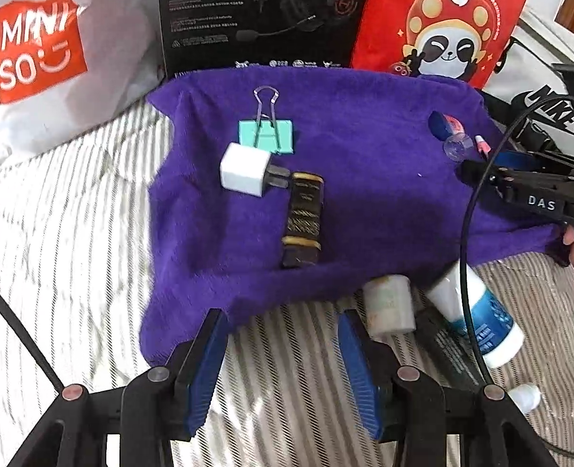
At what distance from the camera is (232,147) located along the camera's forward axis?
0.198m

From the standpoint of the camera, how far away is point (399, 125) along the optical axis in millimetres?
279

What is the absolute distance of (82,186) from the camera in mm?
208

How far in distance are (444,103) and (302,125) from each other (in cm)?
18.6

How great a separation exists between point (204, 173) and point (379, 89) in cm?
21.1

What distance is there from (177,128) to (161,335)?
14.3 centimetres

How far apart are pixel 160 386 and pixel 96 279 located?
137 mm

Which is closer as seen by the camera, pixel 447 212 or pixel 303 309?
pixel 303 309

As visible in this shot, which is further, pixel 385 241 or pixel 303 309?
pixel 385 241

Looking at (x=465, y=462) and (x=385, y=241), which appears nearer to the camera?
(x=465, y=462)

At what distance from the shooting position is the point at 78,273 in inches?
6.70

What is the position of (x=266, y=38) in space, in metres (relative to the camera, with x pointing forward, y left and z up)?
(0.261, 0.020, 0.200)

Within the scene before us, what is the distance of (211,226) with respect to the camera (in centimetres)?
17.6

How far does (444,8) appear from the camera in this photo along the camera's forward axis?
0.232 meters

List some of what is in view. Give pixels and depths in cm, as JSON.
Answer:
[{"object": "blue label", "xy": [475, 311], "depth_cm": 15.4}, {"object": "beige cylindrical jar", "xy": [387, 304], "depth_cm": 15.7}]

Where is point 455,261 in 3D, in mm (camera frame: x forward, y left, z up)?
(170, -108, -17)

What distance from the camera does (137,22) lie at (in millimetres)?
195

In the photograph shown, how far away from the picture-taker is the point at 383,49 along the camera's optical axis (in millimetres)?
280
